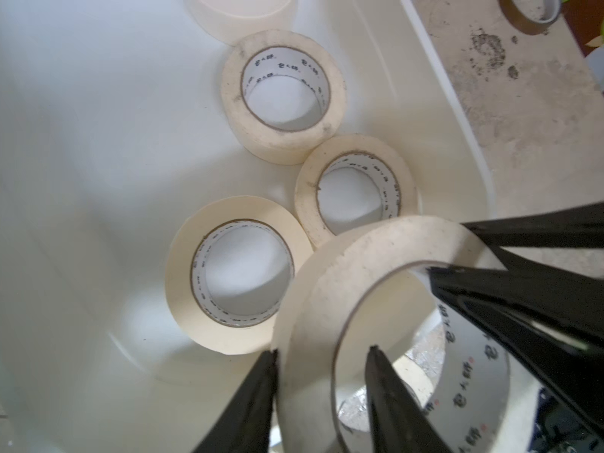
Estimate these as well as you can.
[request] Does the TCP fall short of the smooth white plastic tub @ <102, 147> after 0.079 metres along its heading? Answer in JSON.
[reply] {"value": true}
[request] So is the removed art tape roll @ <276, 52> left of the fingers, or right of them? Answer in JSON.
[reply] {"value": "left"}
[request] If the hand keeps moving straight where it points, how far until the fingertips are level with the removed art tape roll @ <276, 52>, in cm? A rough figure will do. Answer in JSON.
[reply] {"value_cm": 22}
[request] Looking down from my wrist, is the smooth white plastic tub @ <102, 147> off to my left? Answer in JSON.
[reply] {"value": true}
